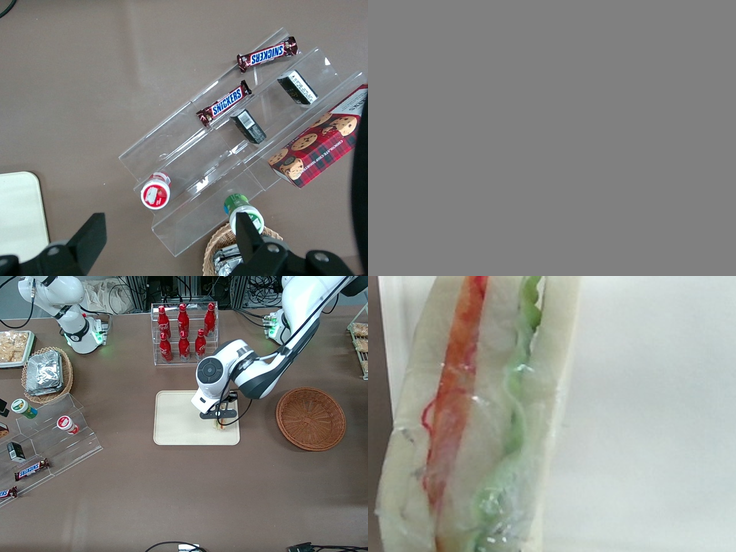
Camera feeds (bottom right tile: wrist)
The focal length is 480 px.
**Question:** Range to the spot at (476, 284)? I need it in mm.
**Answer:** around 147mm

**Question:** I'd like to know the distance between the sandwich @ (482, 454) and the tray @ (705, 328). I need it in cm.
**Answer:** around 19.3cm

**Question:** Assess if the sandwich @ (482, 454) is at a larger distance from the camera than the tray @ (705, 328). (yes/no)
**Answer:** no

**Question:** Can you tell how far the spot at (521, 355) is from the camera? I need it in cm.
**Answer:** around 13.5cm

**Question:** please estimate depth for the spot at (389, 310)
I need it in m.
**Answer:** around 0.284m

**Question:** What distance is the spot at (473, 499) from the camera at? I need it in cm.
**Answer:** around 11.5cm

